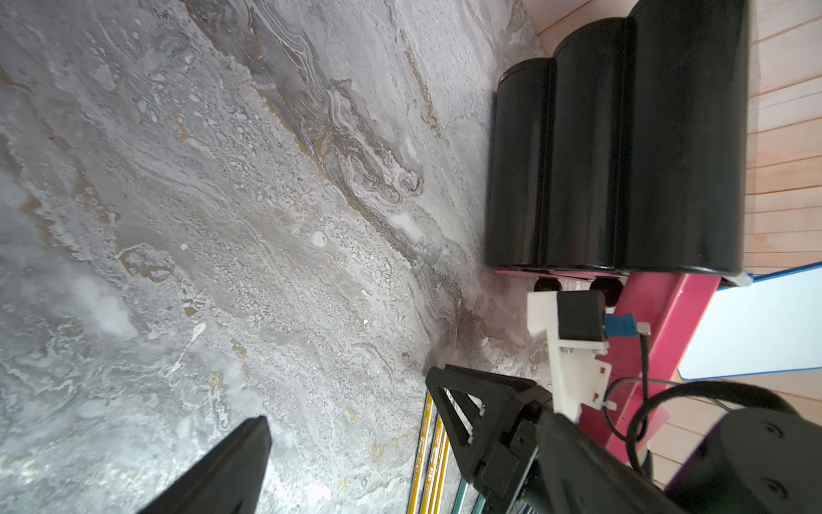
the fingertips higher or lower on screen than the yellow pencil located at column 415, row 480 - Higher.
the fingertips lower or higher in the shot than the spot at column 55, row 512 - Higher.
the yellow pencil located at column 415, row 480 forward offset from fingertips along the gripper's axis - 0.087 m.
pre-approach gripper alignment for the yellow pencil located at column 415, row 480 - Right: 0.011 m, down: 0.193 m.
